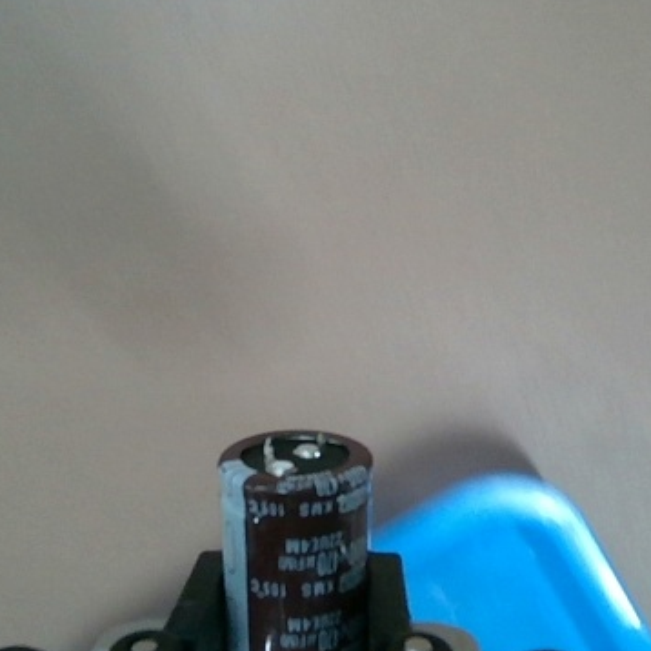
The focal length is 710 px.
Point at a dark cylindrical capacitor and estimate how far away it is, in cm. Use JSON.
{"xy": [293, 562], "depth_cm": 13.3}
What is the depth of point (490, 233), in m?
0.264
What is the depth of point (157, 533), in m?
0.285
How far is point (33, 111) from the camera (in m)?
0.252
